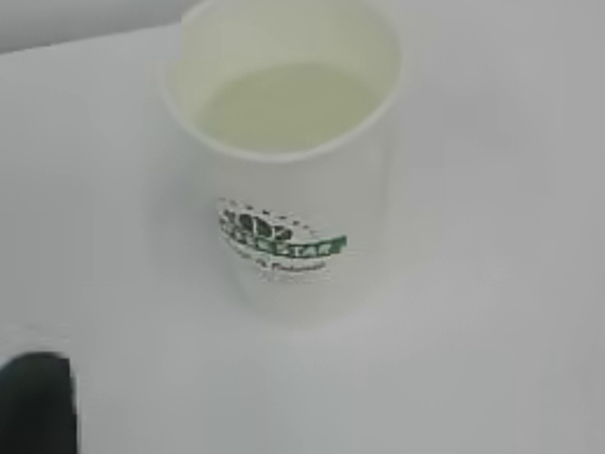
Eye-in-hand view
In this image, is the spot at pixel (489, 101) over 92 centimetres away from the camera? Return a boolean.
false
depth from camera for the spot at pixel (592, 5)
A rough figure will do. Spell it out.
fifty-five centimetres
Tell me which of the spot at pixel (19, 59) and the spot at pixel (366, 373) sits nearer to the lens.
the spot at pixel (366, 373)
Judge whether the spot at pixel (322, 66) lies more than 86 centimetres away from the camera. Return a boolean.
false
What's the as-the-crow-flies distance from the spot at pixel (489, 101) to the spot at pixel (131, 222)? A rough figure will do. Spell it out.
seventeen centimetres
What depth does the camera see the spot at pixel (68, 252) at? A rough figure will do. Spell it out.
forty-eight centimetres
